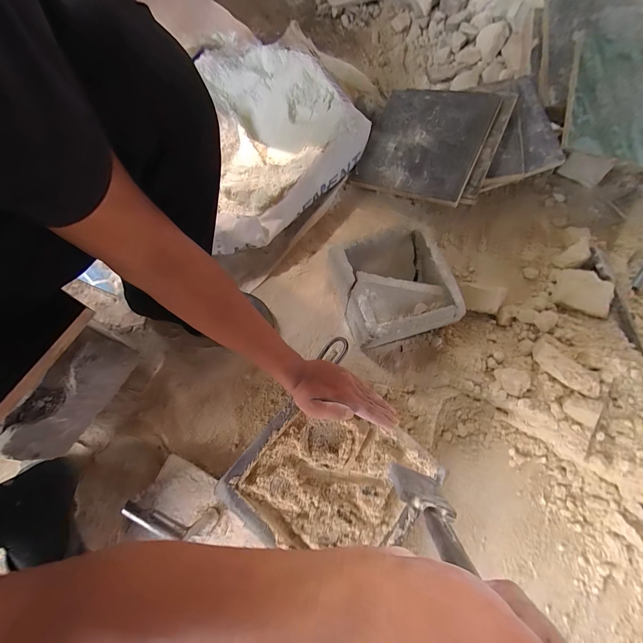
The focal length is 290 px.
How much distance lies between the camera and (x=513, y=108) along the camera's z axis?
627 mm

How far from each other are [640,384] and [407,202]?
55.1 centimetres

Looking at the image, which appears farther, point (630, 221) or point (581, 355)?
point (630, 221)

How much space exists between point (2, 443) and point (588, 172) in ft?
4.043

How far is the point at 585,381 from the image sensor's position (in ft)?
1.557

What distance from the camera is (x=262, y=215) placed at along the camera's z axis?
22.63 inches

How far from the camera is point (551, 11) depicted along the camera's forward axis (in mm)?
691

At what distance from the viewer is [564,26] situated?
69.8 centimetres

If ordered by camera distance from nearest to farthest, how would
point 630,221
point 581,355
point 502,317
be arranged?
point 581,355 → point 502,317 → point 630,221

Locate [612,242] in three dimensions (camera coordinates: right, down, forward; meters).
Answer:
(0.687, -0.187, 0.686)

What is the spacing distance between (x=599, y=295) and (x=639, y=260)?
21.6 centimetres

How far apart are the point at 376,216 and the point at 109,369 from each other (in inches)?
23.90

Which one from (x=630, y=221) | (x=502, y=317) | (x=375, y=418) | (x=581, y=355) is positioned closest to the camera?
(x=375, y=418)

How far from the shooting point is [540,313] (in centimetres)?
58.8

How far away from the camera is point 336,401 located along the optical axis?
15.17 inches

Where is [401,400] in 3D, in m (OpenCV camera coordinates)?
(0.154, 0.153, 0.563)

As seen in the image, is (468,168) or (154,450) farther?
(468,168)

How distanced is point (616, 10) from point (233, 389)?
117.0 cm

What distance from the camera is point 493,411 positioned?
0.548 metres

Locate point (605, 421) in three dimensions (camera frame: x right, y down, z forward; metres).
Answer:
(0.484, 0.171, 0.496)

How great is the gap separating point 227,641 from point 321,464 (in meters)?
0.268

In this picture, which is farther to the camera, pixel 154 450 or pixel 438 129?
pixel 438 129

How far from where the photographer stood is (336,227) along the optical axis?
26.54 inches
